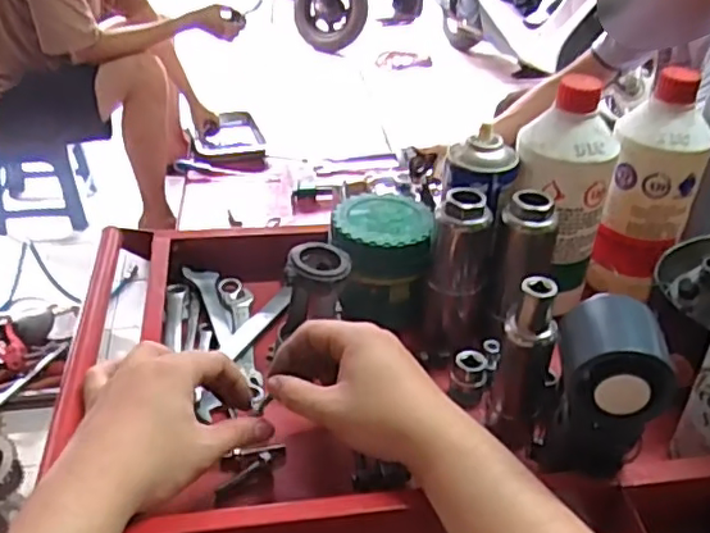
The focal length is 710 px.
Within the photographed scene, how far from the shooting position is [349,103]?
2.600 metres

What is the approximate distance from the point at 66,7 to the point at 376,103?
1157 mm

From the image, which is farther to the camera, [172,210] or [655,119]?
[172,210]

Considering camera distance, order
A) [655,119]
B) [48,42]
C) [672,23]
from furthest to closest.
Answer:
[48,42] > [672,23] > [655,119]

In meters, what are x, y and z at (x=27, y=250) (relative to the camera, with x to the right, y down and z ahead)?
(-0.886, -0.043, 1.926)

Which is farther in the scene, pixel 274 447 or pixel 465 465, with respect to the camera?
pixel 274 447

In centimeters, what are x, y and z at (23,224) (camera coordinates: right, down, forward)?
(-100.8, -12.7, 216.5)

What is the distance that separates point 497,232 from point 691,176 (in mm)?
197

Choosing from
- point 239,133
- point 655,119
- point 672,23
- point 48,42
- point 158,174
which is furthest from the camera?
point 239,133

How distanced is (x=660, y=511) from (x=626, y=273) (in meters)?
0.257

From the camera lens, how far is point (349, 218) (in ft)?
2.158

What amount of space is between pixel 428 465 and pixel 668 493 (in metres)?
0.204

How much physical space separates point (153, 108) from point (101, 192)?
2.111 ft

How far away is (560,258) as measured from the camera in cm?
66.6

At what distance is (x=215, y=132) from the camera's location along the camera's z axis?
2303 millimetres

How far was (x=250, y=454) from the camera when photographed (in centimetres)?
53.3

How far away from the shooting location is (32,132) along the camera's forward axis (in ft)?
6.824

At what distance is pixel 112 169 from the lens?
2451mm

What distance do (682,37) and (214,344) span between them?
4.317ft

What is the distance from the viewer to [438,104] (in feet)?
8.524

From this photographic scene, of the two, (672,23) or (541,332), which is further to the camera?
(672,23)

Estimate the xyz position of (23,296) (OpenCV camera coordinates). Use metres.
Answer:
(-0.870, 0.079, 1.869)

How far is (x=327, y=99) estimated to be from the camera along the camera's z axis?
8.607 ft
